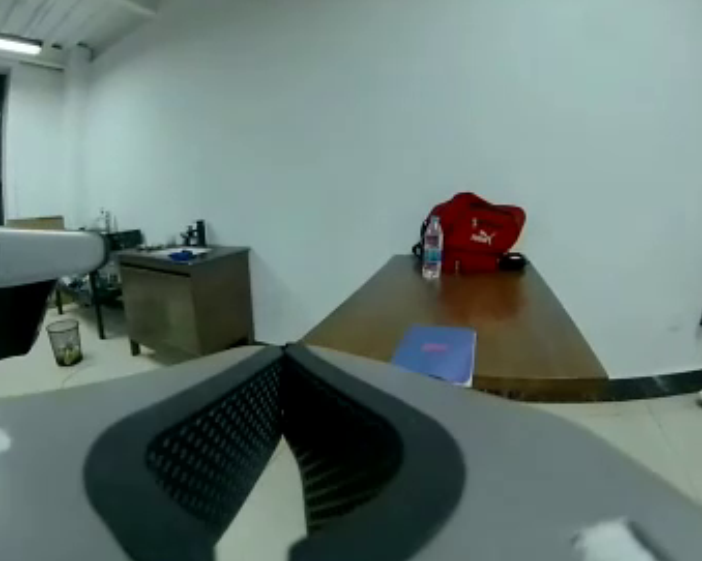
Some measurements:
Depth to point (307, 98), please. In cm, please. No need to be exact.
roughly 142 centimetres

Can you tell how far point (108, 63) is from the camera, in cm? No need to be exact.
roughly 189 centimetres

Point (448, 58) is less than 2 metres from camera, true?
yep

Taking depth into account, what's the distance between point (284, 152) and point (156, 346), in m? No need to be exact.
roughly 1.42 metres

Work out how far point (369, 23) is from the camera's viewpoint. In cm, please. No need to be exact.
roughly 121 centimetres

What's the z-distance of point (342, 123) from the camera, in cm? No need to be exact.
roughly 141 centimetres

